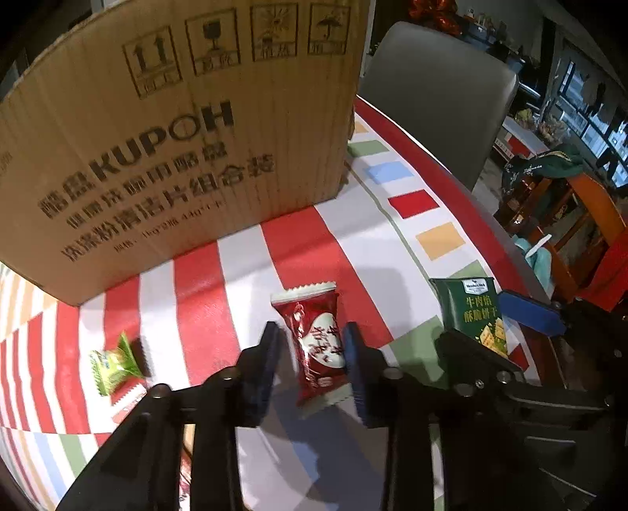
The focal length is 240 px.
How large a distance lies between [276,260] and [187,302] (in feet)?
0.200

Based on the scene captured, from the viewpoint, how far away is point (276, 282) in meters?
0.139

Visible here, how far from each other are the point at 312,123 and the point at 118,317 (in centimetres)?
16.8

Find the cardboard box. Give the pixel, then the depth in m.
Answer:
[188,134], 0.077 m

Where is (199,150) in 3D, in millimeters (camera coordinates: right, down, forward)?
(-48, -50, 86)

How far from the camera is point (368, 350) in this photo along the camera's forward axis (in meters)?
0.094

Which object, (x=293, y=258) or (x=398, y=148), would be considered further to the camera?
(x=398, y=148)

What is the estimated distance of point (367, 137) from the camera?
0.209 meters

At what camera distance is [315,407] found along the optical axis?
0.108 m

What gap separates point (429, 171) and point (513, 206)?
0.237 metres

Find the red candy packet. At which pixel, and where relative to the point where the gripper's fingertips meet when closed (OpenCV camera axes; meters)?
(318, 338), offset (0.004, -0.002, -0.021)

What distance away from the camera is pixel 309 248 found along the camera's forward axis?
15.0 cm

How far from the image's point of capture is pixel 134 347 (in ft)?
0.380

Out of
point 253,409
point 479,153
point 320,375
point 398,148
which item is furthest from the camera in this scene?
point 479,153

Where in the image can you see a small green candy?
(112, 364)

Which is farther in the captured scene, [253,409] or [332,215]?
[332,215]

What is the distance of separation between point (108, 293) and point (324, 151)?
0.577 feet

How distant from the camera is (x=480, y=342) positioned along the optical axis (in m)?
0.112

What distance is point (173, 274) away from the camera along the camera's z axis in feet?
0.456

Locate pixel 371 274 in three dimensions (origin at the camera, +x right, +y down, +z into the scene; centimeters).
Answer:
(3.7, 0.4, 14.3)
